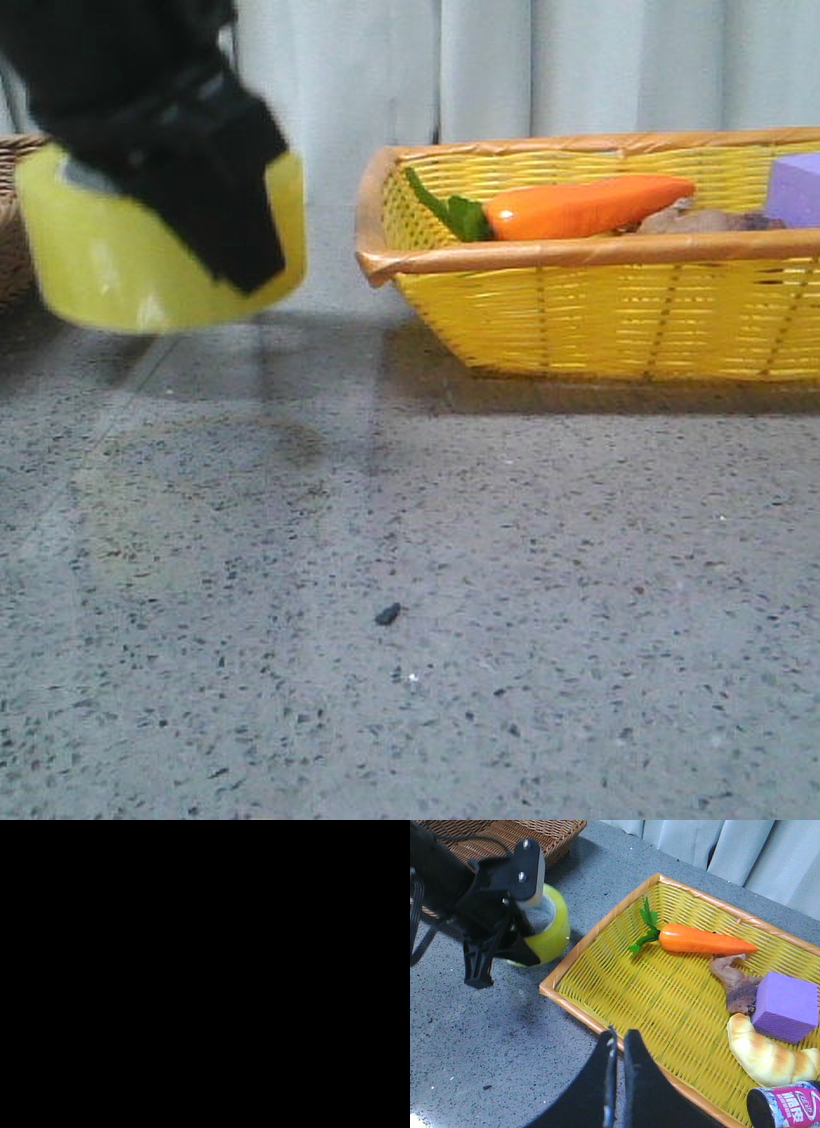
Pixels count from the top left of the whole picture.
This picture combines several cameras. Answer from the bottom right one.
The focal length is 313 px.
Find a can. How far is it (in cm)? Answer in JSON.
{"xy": [784, 1105], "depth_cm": 31.0}
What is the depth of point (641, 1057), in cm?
9.0
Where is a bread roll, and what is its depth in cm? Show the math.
Position in the image: (769, 1054)
Opposite edges: (757, 1083), (776, 1041)
Size in pixels = √((776 − 757)² + (1083 − 1041)²) = 46 px
True size ≈ 5.3 cm
Distance from the camera = focal length × true size / size in pixels = 313 × 5.3 / 46 = 36.1 cm
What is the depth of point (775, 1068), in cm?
34.8
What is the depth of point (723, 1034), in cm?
41.0
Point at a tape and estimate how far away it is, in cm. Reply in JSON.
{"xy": [550, 929], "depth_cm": 38.7}
